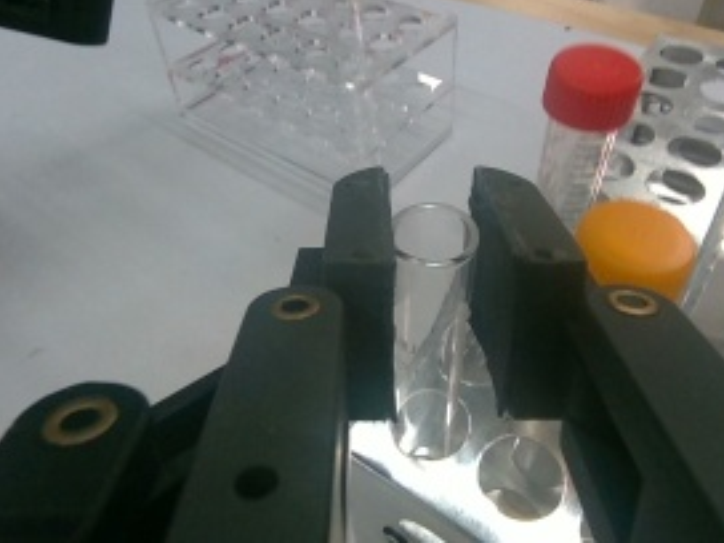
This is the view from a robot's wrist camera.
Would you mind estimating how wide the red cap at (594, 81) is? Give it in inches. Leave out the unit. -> 0.8
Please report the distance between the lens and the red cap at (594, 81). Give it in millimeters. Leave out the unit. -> 128
